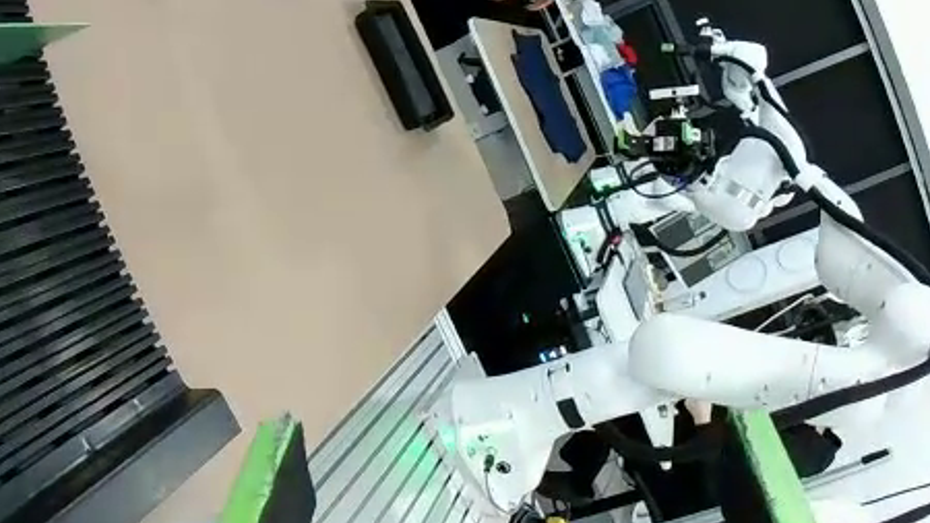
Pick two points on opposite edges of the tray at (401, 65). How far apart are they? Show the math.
Real span ≈ 19.1 cm
Edges: (372, 0), (433, 129)
Span in pixels = sqrt((433 - 372)^2 + (129 - 0)^2) = 143 px
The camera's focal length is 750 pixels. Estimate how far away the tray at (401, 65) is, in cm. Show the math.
Distance from the camera = focal length * real span / span in pixels = 750 * 19.1 / 143 = 100.2 cm
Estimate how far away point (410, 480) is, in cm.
91.3
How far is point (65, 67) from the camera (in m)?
0.42
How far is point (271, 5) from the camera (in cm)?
73.1
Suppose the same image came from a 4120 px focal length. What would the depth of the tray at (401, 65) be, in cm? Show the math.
Distance from the camera = focal length * real span / span in pixels = 4120 * 19.1 / 143 = 550.3 cm
